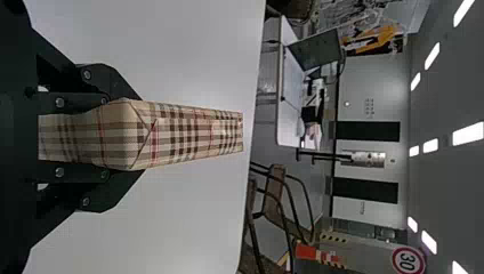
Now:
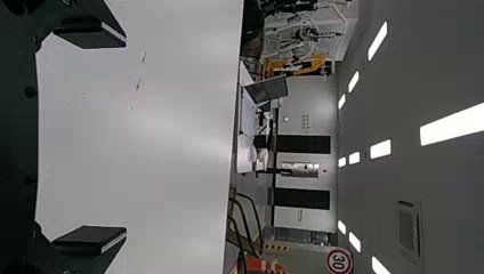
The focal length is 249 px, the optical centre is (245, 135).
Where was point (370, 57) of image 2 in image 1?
[456, 23]
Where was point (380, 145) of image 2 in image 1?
[467, 129]
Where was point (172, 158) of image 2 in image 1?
[125, 63]
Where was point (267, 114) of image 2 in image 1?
[317, 82]
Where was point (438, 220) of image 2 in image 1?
out of view
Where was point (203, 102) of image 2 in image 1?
[196, 11]
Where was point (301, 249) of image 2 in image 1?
[363, 244]
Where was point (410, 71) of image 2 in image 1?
out of view
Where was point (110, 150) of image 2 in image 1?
out of view
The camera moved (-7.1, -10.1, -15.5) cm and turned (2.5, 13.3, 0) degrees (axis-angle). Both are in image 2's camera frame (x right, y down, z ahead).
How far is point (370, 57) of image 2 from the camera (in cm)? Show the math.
In image 1: (456, 23)
Lens distortion: small
With the camera's turn undone = (456, 23) rotated by (-2.5, -13.3, 0) degrees = (369, 51)
Disparity in y = 51 − 57 = -6 px, too small to triangulate
Estimated depth ≈ 567.4 cm
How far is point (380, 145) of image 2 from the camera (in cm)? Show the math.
In image 1: (467, 129)
Lens distortion: small
With the camera's turn undone = (467, 129) rotated by (-2.5, -13.3, 0) degrees = (380, 140)
Disparity in y = 140 − 145 = -5 px, too small to triangulate
Estimated depth ≈ 500.2 cm
